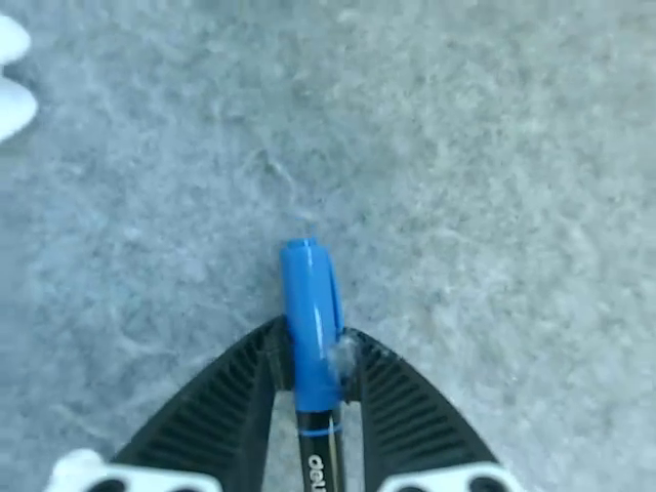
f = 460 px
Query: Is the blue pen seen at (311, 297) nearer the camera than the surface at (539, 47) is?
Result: yes
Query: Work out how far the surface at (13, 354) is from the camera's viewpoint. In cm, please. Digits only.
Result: 12.1
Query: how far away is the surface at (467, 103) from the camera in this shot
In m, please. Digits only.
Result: 0.137
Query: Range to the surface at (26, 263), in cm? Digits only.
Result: 12.1
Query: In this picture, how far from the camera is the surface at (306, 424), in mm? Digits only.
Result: 114
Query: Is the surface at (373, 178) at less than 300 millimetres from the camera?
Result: yes
